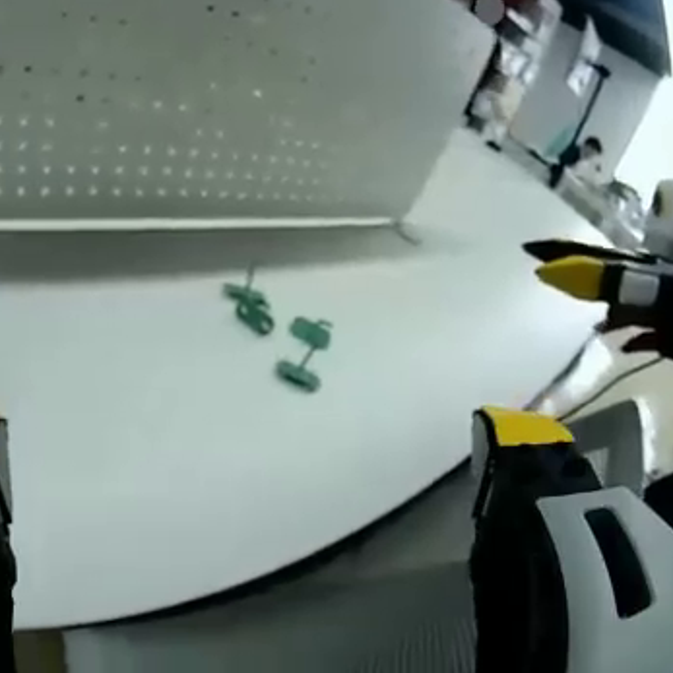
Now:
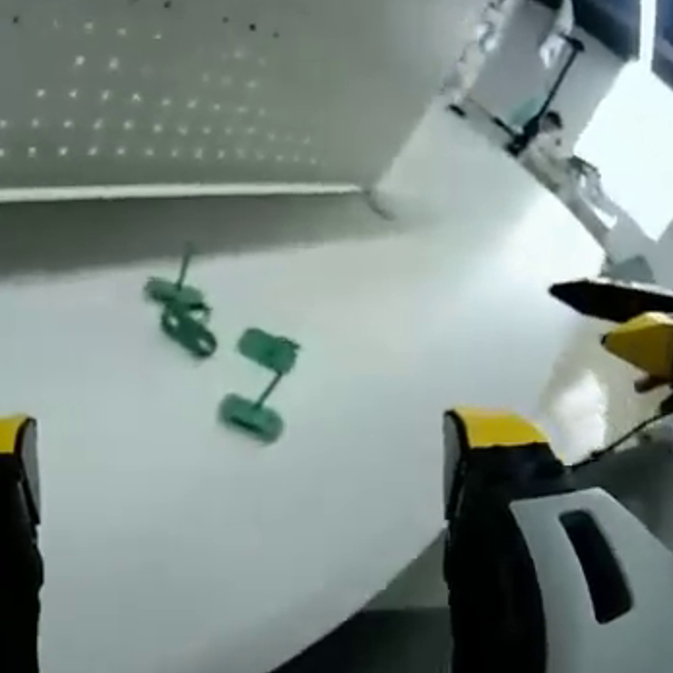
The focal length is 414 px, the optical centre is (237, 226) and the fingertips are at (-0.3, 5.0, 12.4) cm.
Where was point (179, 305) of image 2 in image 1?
[248, 300]
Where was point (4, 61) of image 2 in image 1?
[99, 120]
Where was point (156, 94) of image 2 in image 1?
[219, 144]
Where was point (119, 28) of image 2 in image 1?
[185, 91]
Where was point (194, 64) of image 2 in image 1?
[249, 123]
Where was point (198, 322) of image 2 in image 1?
[262, 311]
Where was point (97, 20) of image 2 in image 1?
[172, 91]
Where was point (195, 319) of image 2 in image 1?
[260, 309]
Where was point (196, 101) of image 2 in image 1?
[252, 151]
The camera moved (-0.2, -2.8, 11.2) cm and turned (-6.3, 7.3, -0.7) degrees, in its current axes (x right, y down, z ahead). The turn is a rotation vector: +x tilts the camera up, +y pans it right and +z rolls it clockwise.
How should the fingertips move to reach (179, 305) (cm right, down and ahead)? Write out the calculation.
In image 1: (248, 300)
Lens distortion: small
With the camera's turn undone = (248, 300) rotated by (6.3, -7.3, 0.7) degrees = (195, 254)
Shift in y = 254 - 305 = -51 px
Pixels from centre = 254 - 226 = 28 px
Depth = (focal length * move down - pixels from centre * move ahead) / shift = (414 * (-2.8) - 28 * 11.2) / (-51) = (-1159.2 - 313.6) / (-51) = -1472.8 / (-51) = 28.9 cm
Right of the camera = (x - centre x) * depth / focal length = (179 - 237) * 28.9 / 414 = -4.0 cm
Down from the camera = (y - centre y) * depth / focal length = (305 - 226) * 28.9 / 414 = 5.5 cm
Offset = (right, down, depth) - fingertips = (-4.0, 5.5, 28.9) - (-0.3, 5.0, 12.4) = (-3.7, 0.5, 16.5) cm
Between the fingers? no
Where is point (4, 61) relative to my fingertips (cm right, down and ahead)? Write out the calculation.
In image 1: (99, 120)
Lens distortion: too large to triangulate
Estimated depth ~ 23.0 cm
Right of the camera ~ -15.6 cm
Down from the camera ~ -11.1 cm
Offset = (right, down, depth) - fingertips = (-15.6, -11.1, 23.0) - (-0.3, 5.0, 12.4) = (-15.3, -16.1, 10.6) cm
Between the fingers? no
